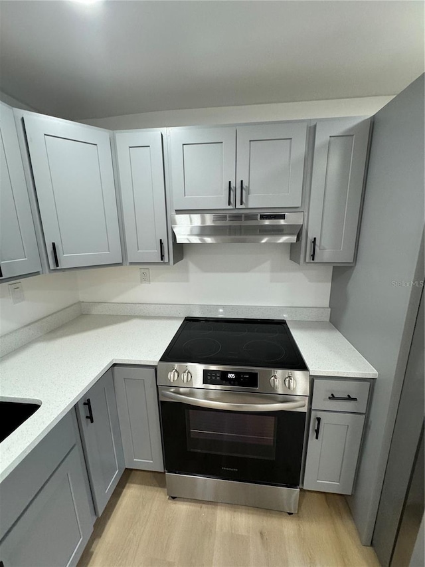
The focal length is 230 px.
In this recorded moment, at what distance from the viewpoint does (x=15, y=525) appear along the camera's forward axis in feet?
2.57

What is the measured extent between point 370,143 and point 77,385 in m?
1.99

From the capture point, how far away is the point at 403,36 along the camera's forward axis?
104 cm

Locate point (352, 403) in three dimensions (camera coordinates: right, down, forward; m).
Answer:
(0.77, 0.66, 1.26)

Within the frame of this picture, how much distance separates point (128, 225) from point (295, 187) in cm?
109

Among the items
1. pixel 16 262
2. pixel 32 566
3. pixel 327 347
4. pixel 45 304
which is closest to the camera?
pixel 32 566

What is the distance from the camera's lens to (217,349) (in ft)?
4.83

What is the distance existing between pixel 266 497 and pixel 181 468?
54 cm

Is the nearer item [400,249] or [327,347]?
[400,249]

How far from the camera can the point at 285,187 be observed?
137cm

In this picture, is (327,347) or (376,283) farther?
(327,347)

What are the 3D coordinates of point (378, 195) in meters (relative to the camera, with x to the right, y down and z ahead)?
(0.86, -0.46, 1.19)

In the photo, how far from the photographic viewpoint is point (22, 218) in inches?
47.4

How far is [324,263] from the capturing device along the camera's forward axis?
145cm

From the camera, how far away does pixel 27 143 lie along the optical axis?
1193 millimetres

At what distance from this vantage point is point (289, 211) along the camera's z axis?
1403mm

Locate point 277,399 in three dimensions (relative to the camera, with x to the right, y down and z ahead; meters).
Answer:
(0.35, 0.62, 1.24)

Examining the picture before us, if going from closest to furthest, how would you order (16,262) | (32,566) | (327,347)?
1. (32,566)
2. (16,262)
3. (327,347)

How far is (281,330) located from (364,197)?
100 centimetres

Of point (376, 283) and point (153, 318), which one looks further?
point (153, 318)

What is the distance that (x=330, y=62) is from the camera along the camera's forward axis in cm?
120

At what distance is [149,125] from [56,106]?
622 millimetres

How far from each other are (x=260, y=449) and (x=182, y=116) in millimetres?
2261
